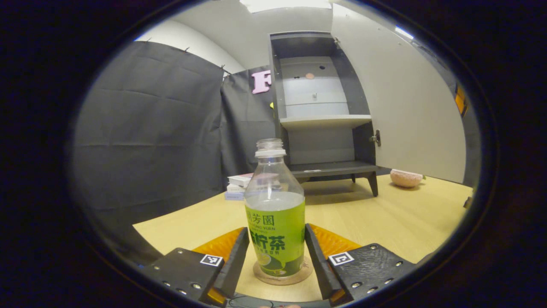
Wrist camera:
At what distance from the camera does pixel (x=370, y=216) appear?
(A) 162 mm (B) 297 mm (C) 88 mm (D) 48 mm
(B) 297 mm

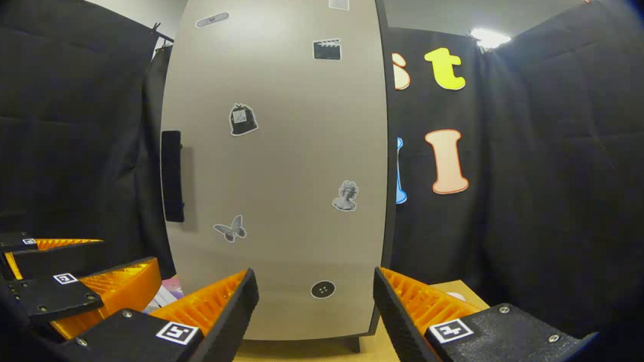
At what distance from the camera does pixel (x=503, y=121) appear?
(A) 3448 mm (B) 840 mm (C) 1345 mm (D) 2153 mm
(B) 840 mm

